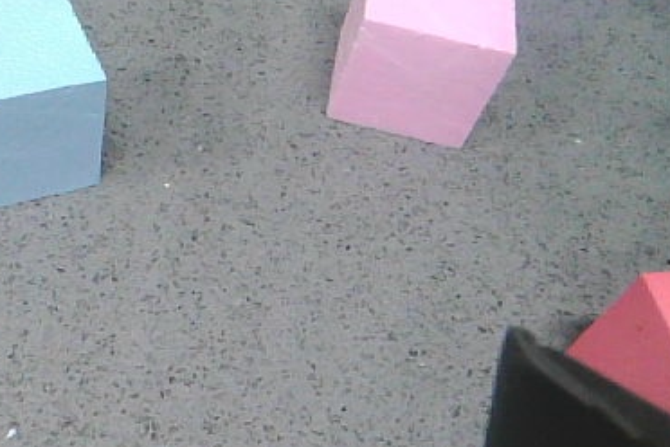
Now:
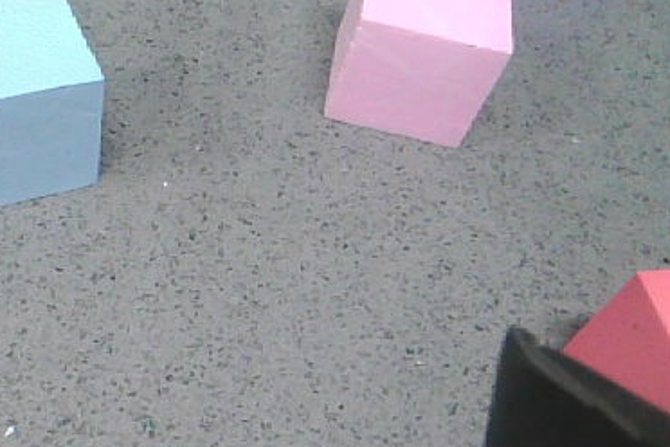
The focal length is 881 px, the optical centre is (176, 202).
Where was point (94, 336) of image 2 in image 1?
[96, 337]
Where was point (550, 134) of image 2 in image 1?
[553, 135]
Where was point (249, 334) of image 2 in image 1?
[251, 335]
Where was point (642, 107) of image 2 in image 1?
[645, 107]
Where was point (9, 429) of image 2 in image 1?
[11, 431]
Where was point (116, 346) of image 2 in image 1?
[118, 348]
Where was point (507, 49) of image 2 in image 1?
[510, 49]
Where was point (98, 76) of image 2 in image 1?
[100, 76]
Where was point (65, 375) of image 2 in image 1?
[67, 377]
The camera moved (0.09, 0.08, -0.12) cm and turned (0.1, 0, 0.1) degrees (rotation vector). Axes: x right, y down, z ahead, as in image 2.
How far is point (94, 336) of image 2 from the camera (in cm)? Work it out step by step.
In image 1: (96, 337)
Lens distortion: small
Without the rotation = (96, 337) rotated by (-0.1, 0, -0.1) degrees = (96, 339)
Parallax in y = 339 - 336 = 3 px, too small to triangulate
Depth by eye ≈ 32.1 cm
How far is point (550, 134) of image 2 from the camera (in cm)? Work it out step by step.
In image 1: (553, 135)
Lens distortion: small
Without the rotation = (553, 135) rotated by (-0.1, 0, -0.1) degrees = (553, 136)
Parallax in x = 553 - 550 = 3 px, too small to triangulate
Depth by eye ≈ 41.3 cm
